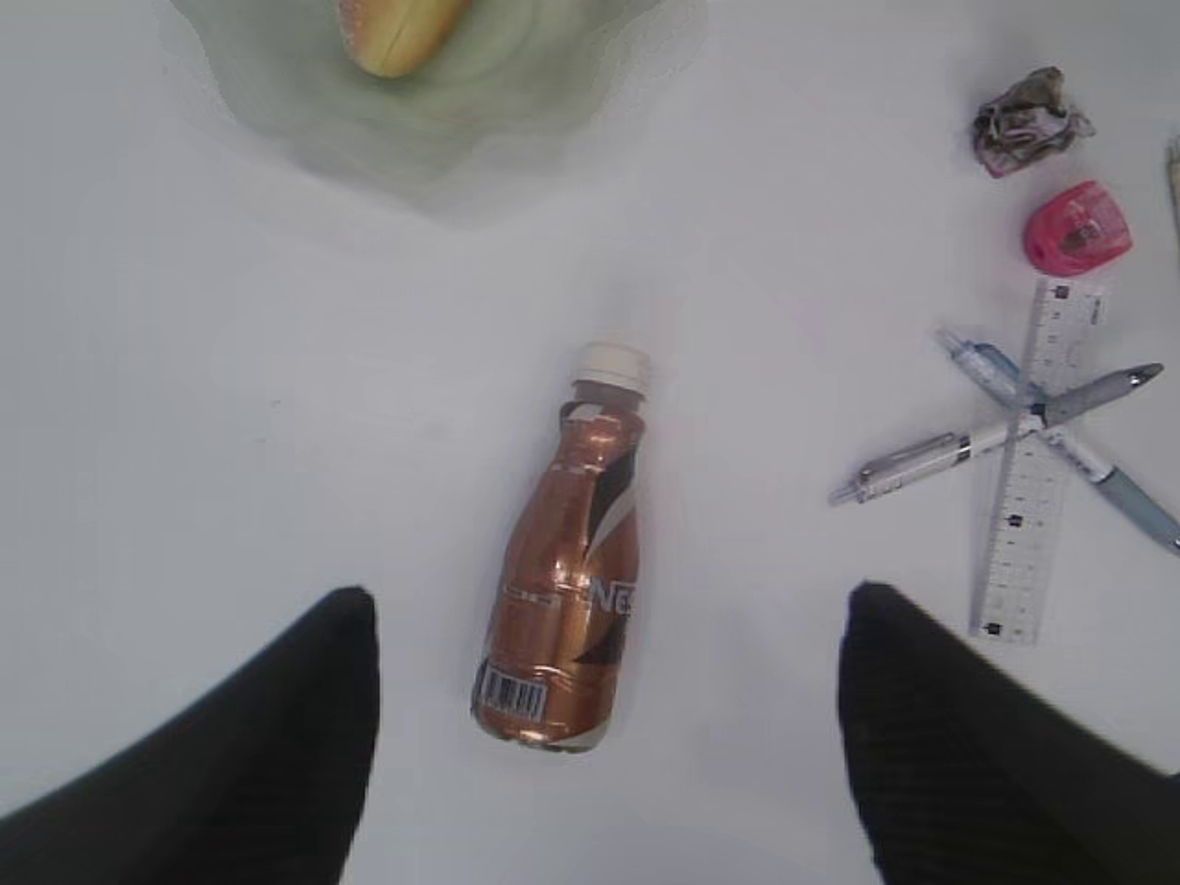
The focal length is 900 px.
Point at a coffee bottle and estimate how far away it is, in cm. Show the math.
Pixel: (563, 598)
Opposite edges: (531, 747), (624, 345)
Apparent span = √((624 − 531)² + (747 − 345)²) = 413 px
Physical span ≈ 16.6 cm
Depth = focal length × physical span / apparent span = 900 × 16.6 / 413 = 36.2 cm
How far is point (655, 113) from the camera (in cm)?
43.2
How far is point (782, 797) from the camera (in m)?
0.404
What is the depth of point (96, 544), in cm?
42.2
